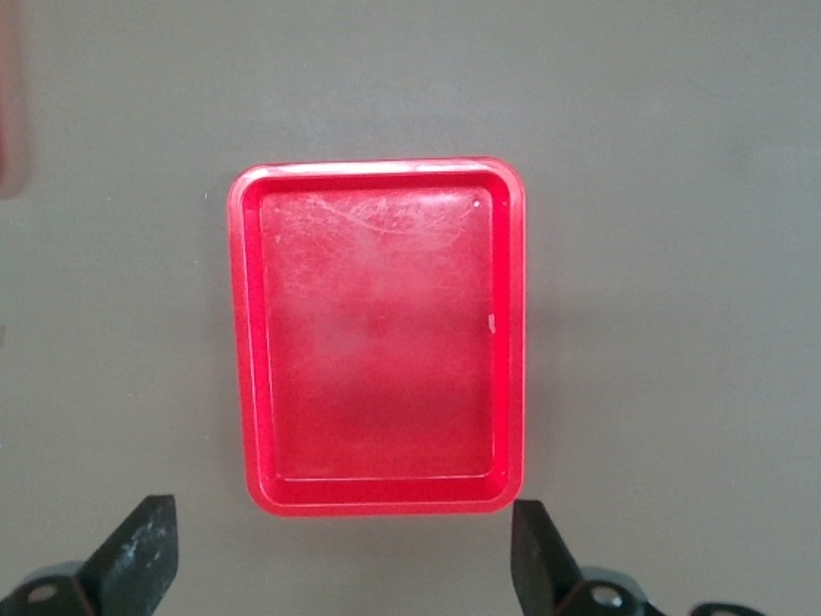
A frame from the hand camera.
**Question for the scene: gripper goes 50cm ahead in its facing direction — is the red tray at (378, 271) still beyond it? Yes or no?**
No.

**Does pointing the jaws straight at the red tray at (378, 271) require an upward or a downward shift in the gripper camera image?**
Up.

